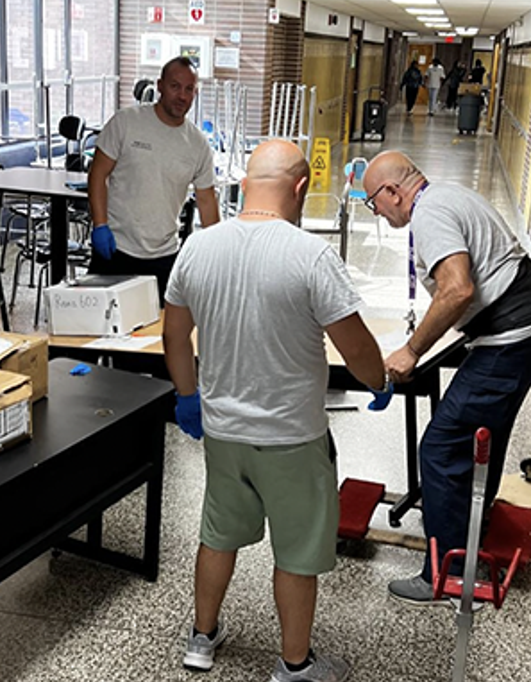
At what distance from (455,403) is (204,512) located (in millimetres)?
901

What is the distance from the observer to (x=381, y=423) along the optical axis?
5150 mm

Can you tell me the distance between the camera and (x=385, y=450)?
4.80 m

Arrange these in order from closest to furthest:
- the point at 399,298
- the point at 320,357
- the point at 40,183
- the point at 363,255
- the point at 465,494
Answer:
the point at 320,357, the point at 465,494, the point at 40,183, the point at 399,298, the point at 363,255

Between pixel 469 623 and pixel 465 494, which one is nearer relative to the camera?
pixel 469 623

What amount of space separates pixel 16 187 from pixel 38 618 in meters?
3.11

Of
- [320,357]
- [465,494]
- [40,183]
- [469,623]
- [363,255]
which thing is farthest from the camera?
[363,255]

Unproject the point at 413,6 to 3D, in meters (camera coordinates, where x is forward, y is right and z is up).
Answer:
(15.28, 2.17, 4.89)

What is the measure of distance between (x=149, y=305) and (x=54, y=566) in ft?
3.58

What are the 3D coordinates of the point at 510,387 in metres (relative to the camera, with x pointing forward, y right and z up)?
(3.21, 0.76, -0.14)

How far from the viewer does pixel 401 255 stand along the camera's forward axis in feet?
30.7

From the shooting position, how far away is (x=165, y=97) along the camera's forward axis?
14.7 feet

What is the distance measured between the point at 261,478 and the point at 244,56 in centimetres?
1132

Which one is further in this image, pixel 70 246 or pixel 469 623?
pixel 70 246

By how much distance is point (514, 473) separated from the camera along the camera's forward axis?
449cm

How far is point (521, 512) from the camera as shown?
3634mm

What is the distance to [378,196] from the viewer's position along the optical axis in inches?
127

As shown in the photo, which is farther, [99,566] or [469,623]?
[99,566]

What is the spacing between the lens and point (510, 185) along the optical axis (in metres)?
15.1

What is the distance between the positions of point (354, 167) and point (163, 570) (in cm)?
212

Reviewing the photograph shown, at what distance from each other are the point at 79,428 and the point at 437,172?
1423cm

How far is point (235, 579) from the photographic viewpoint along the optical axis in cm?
350

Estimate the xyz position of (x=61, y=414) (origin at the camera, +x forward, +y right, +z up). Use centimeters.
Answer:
(301, -60, -22)
